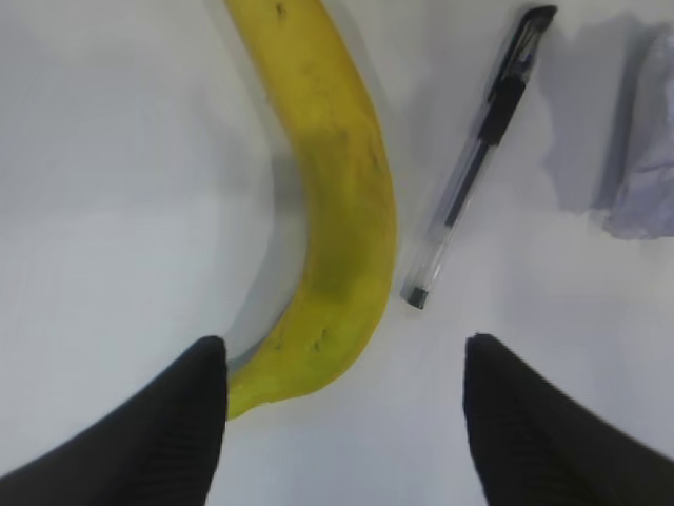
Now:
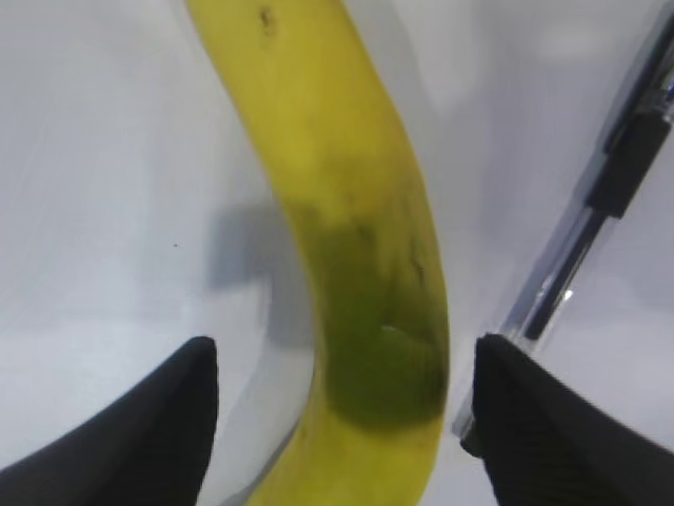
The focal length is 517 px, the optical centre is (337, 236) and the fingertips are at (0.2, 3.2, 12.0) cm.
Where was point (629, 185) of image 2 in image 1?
[502, 122]
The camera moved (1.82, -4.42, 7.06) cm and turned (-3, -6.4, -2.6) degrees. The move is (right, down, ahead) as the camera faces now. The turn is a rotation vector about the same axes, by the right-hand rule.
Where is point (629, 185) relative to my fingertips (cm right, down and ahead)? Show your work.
In image 1: (502, 122)
Lens distortion: small
Corrected for the turn = (502, 122) rotated by (3, 6.4, 2.6) degrees = (577, 97)
Parallax in y = 97 − 185 = -88 px
Pixels from centre = 97 − 236 = -139 px
Depth = (focal length × move down − pixels from centre × move ahead) ÷ parallax = (517 × (-4.42) − (-139) × 7.06) ÷ (-88) = (-2285.14 − (-981.34)) ÷ (-88) = -1303.8 ÷ (-88) = 14.8 cm
Right of the camera = (x − centre x) × depth ÷ focal length = (629 − 337) × 14.8 ÷ 517 = 8.4 cm
Down from the camera = (y − centre y) × depth ÷ focal length = (185 − 236) × 14.8 ÷ 517 = -1.5 cm
From the fingertips = (right, down, depth) − fingertips = (8.4, -1.5, 14.8) − (0.2, 3.2, 12.0) = (8.2, -4.7, 2.8) cm
Between the fingers? no
